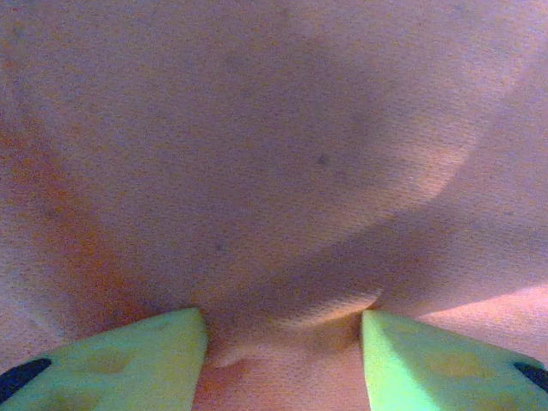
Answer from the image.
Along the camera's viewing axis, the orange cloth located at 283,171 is 3.3 inches out.
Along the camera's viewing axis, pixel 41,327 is 3.5 inches out.
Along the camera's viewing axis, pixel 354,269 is 3.6 inches out.
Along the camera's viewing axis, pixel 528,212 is 3.5 inches out.
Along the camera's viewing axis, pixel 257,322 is 3.7 inches out.
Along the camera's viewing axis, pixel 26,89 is 3.0 inches out.
